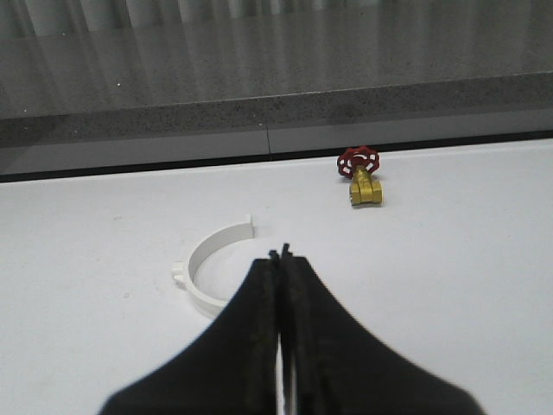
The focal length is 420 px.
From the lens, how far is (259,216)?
1.617 ft

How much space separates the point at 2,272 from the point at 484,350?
1.527ft

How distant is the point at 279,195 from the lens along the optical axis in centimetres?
52.5

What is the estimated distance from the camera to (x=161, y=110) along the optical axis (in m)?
0.570

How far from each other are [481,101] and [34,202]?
60.8 cm

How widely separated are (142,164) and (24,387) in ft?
1.143

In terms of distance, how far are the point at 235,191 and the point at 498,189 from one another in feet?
1.021

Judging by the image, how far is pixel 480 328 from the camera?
0.330 m

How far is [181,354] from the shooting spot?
0.237 ft

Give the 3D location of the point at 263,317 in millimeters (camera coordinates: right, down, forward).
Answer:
(-3, 26, 87)

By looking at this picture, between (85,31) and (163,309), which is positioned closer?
(163,309)

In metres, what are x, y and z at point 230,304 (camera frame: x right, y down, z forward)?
(-0.010, 0.026, 0.093)

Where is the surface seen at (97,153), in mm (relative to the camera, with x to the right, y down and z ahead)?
(-259, -50, 613)

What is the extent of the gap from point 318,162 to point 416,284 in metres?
0.251

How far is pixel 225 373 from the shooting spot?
0.064 m

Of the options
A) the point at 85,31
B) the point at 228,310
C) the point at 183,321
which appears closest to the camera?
the point at 228,310

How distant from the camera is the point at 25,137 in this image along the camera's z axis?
0.602m

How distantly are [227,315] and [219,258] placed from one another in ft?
1.167

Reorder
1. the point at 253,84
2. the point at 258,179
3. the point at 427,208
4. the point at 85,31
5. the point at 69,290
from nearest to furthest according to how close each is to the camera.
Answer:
the point at 69,290 < the point at 427,208 < the point at 258,179 < the point at 253,84 < the point at 85,31

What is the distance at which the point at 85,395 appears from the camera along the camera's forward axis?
0.316 m

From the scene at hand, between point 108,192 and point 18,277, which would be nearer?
point 18,277

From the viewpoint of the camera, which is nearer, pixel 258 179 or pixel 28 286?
pixel 28 286

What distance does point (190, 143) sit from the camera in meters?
0.598
